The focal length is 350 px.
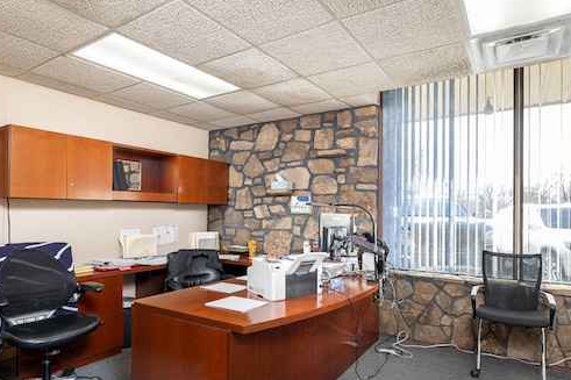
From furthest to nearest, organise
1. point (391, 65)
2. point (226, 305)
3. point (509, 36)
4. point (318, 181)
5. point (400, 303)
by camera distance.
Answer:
1. point (318, 181)
2. point (400, 303)
3. point (391, 65)
4. point (509, 36)
5. point (226, 305)

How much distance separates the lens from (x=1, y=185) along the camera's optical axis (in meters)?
3.07

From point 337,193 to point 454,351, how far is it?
200 centimetres

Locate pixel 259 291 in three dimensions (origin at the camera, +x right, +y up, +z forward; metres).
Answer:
(-0.16, -0.65, 2.21)

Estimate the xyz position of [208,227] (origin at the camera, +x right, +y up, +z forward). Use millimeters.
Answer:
(-1097, -554, 5144)

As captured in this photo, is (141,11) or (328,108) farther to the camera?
(328,108)

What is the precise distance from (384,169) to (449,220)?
0.86 meters

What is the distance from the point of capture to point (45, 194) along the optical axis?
3175mm

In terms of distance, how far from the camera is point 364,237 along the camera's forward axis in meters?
3.18

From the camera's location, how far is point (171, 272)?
3578 mm

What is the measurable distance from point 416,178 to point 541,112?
3.98 feet

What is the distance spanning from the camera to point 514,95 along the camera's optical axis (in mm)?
3147

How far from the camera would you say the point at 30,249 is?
9.60ft

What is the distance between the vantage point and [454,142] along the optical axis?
133 inches

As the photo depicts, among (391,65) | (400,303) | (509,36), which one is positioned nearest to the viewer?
(509,36)

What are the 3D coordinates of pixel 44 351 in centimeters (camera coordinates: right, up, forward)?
(-171, -116, 255)

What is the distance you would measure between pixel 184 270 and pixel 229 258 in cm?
76

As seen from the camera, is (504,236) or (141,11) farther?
(504,236)

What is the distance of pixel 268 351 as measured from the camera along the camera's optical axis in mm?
1923

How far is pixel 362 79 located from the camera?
3154 millimetres

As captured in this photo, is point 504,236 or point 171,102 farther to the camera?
point 171,102

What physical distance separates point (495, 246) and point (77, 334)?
11.5 feet

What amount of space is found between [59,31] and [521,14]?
3.01m
